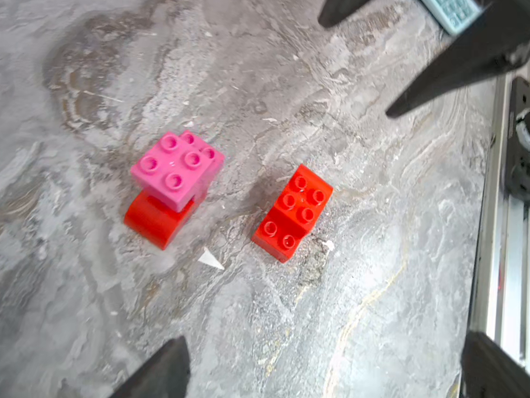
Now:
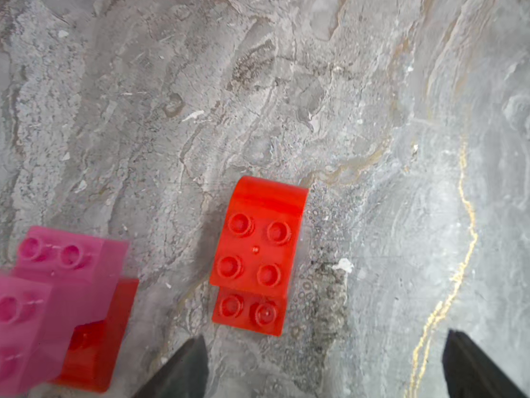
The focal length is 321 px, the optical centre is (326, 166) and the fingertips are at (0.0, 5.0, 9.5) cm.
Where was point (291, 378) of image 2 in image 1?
[279, 294]
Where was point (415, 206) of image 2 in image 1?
[378, 231]
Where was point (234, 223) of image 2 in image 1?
[298, 181]
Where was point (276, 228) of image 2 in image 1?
[317, 194]
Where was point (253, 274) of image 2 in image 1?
[299, 211]
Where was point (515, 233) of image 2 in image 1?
[426, 272]
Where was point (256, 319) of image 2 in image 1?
[282, 243]
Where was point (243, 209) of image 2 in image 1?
[305, 176]
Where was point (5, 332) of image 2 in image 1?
[185, 170]
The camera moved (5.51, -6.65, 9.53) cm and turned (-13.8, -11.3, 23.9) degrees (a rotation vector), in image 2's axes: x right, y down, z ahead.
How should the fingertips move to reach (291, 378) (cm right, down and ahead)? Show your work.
In image 1: (279, 294)
Lens distortion: small
Without the rotation = (279, 294) rotated by (13.8, 11.3, -23.9) degrees = (379, 208)
Disparity in y = 208 - 378 = -170 px
Pixels from centre = 208 - 166 = 42 px
Depth = (focal length × move down - pixels from centre × move ahead) / disparity = (321 × (-6.65) - 42 × 9.53) / (-170) = (-2134.65 - 400.26) / (-170) = -2534.91 / (-170) = 14.9 cm
Right of the camera ≈ -1.6 cm
Down from the camera ≈ 9.2 cm
From the fingertips = (right, down, depth) - fingertips = (-1.6, 9.2, 14.9) - (0.0, 5.0, 9.5) = (-1.6, 4.2, 5.4) cm
Is that point where the fingertips would close? no
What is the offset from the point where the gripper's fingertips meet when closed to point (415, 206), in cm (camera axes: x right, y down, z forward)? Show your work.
In image 1: (378, 231)
Lens distortion: small
Without the rotation = (378, 231) rotated by (13.8, 11.3, -23.9) degrees = (451, 115)
Disparity in y = 115 - 206 = -91 px
Pixels from centre = 115 - 166 = -51 px
Depth = (focal length × move down - pixels from centre × move ahead) / disparity = (321 × (-6.65) - (-51) × 9.53) / (-91) = (-2134.65 - (-486.03)) / (-91) = -1648.62 / (-91) = 18.1 cm
Right of the camera = (x - centre x) × depth / focal length = (415 - 326) × 18.1 / 321 = 5.0 cm
Down from the camera = (y - centre y) × depth / focal length = (206 - 166) × 18.1 / 321 = 2.3 cm
From the fingertips = (right, down, depth) - fingertips = (5.0, 2.3, 18.1) - (0.0, 5.0, 9.5) = (5.0, -2.7, 8.6) cm
Is that point where the fingertips would close? no
